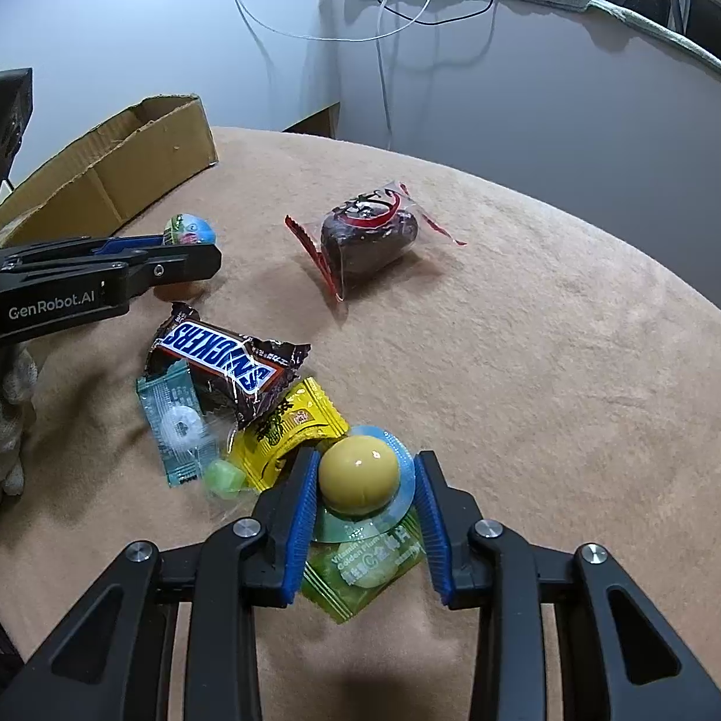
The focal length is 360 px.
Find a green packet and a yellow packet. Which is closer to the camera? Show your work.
Green packet: at (345, 576), depth ≈ 10.6 cm
Yellow packet: at (305, 415), depth ≈ 12.8 cm
Comparison: 10.6 < 12.8
Closer to the camera: green packet
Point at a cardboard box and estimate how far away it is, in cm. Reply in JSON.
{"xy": [153, 146], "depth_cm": 19.5}
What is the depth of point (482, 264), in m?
0.173
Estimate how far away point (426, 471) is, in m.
0.103
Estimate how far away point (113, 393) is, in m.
0.148
